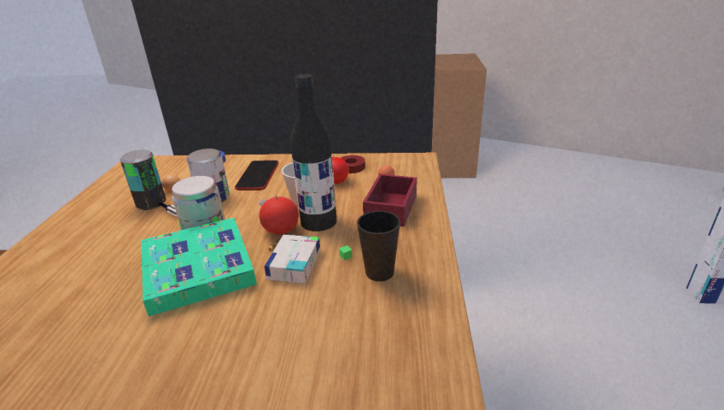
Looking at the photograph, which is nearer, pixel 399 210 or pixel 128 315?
pixel 128 315

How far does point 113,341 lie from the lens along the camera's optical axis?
0.670 metres

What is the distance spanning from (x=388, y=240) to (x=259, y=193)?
1.482ft

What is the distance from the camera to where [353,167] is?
3.678 ft

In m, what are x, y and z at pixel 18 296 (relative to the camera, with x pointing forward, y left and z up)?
(0.767, 0.587, -0.157)

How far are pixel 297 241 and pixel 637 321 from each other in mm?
1481

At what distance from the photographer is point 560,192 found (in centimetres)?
254.8

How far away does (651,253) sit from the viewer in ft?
6.676

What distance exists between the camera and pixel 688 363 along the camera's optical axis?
4.954 feet

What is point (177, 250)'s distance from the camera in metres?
0.809

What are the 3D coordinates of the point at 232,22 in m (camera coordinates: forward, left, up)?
(1.344, 0.387, 0.546)

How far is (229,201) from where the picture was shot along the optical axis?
1030 millimetres

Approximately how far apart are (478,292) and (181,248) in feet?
4.424

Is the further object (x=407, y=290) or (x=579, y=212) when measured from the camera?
(x=579, y=212)

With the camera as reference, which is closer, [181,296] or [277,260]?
[181,296]

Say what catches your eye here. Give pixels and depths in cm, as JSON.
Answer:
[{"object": "box", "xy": [194, 266], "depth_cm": 76.7}, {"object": "can", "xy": [143, 178], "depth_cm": 97.0}, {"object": "cup", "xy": [379, 243], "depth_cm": 71.4}]

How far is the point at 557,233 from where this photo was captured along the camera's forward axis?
2.199 metres

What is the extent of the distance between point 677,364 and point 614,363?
20.5 cm
